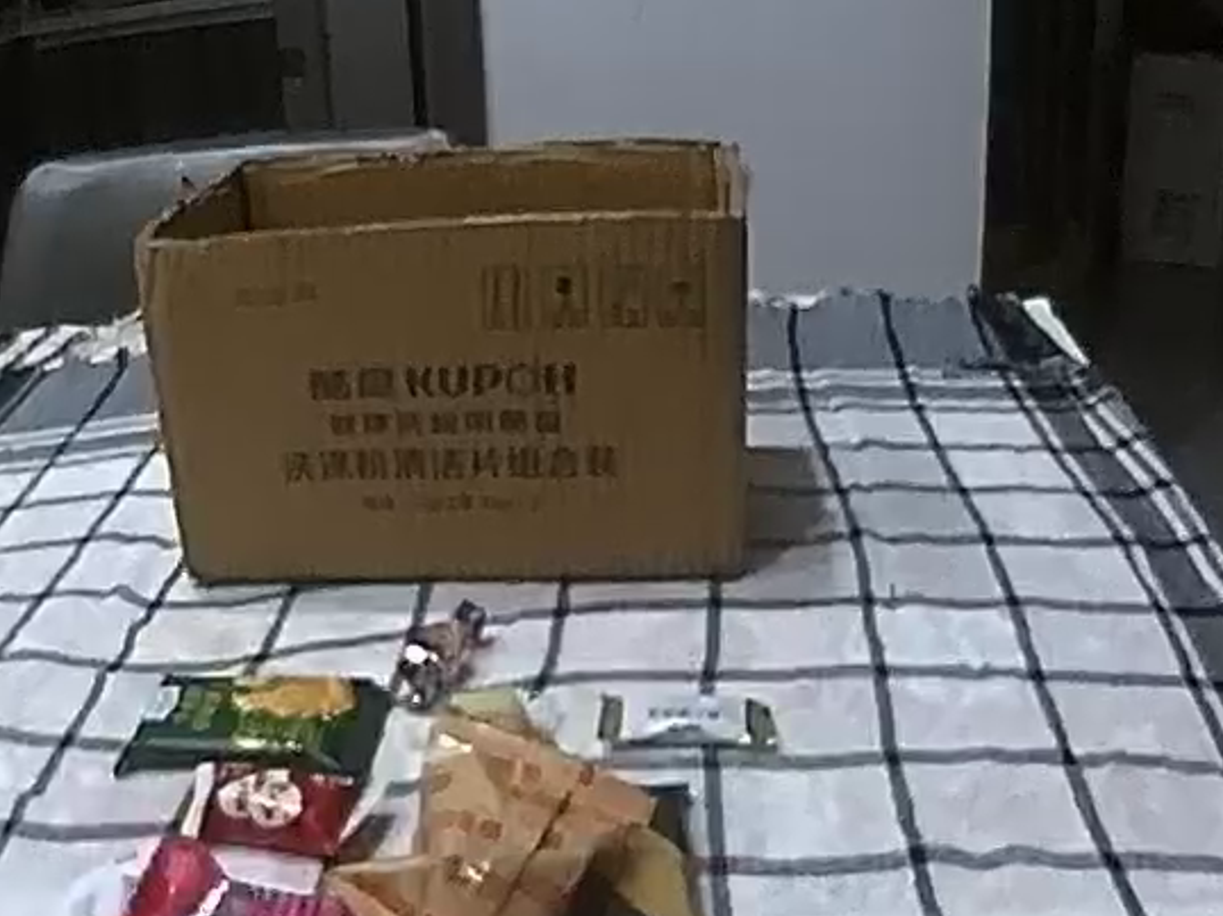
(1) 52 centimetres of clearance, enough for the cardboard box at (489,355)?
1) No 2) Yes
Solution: 2
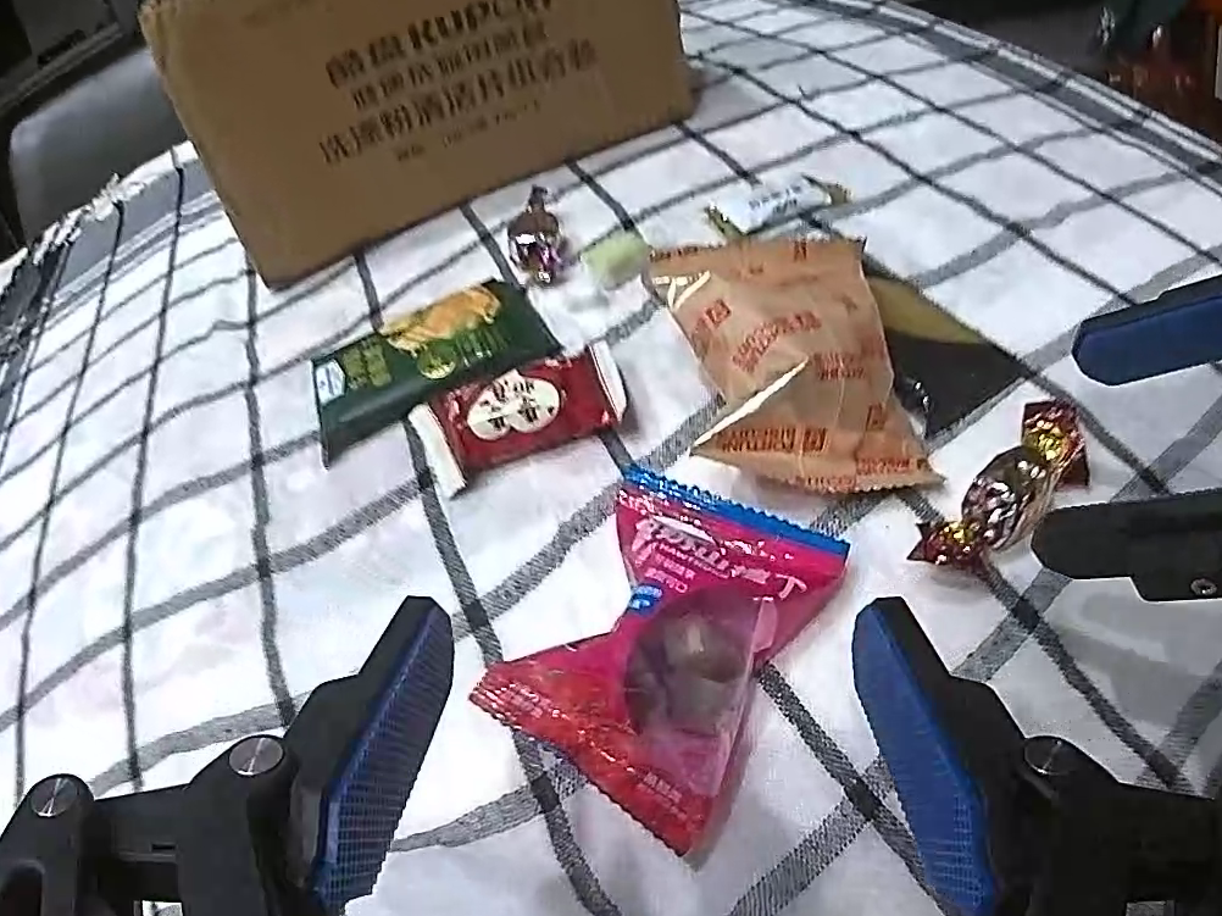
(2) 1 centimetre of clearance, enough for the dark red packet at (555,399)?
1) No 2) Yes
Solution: 1
